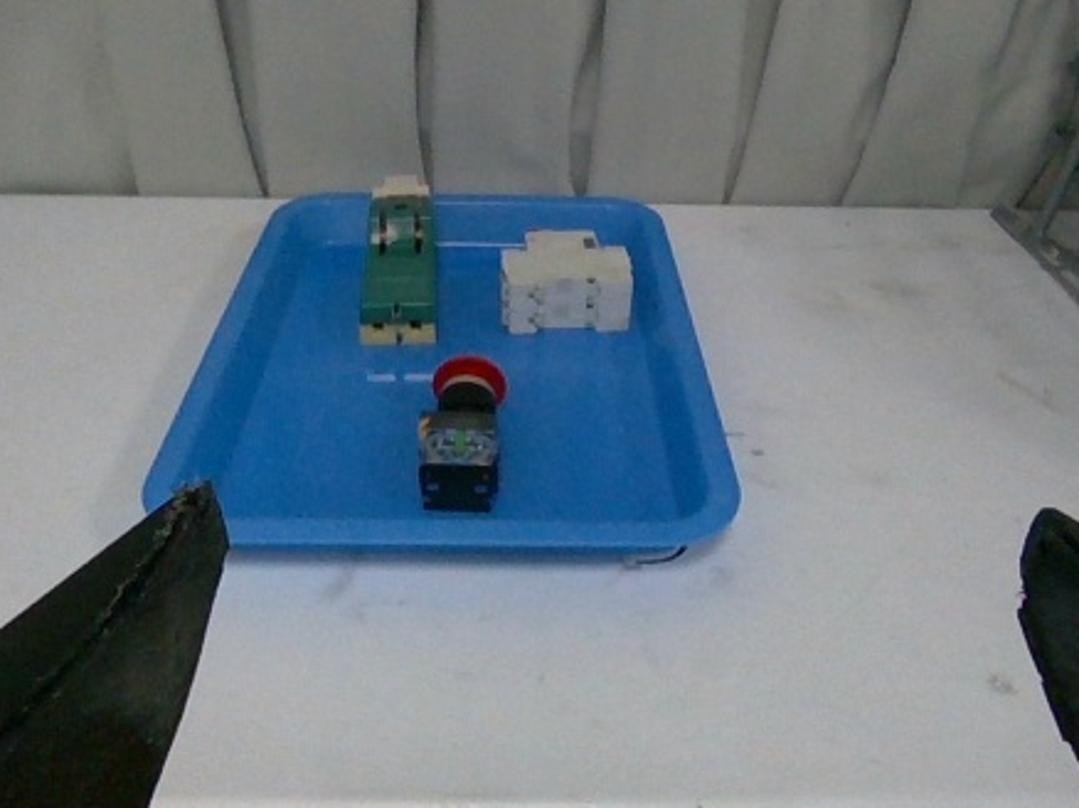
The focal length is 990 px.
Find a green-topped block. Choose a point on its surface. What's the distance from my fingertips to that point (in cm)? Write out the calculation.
Where the fingertips would meet: at (602, 500), depth ≈ 10.2 cm
Green-topped block: at (397, 262), depth ≈ 60.1 cm
Ahead = object depth − fingertip depth = 60.1 − 10.2 = 49.9 cm
Right of the fingertips ≈ -8.1 cm
Down from the fingertips ≈ -4.0 cm
Straight-line distance = √(ahead² + right² + down²) = √(49.9² + (-8.1)² + (-4.0)²) = 50.7 cm
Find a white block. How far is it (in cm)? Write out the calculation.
Position in the image: (565, 286)
Edges: (503, 282), (631, 282)
Size in the image = 631 − 503 = 128 px
Actual size ≈ 7.7 cm
Depth = focal length × actual size ÷ size in the image = 990 × 7.7 ÷ 128 = 59.6 cm
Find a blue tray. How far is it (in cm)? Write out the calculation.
Position in the image: (299, 454)
Edges: (201, 364), (708, 377)
Size in the image = √((708 − 201)² + (377 − 364)²) = 507 px
Actual size ≈ 26.5 cm
Depth = focal length × actual size ÷ size in the image = 990 × 26.5 ÷ 507 = 51.7 cm
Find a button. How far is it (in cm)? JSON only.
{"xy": [464, 434], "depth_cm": 46.5}
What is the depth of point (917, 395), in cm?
54.8
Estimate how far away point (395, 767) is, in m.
0.35
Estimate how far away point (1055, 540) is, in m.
0.09
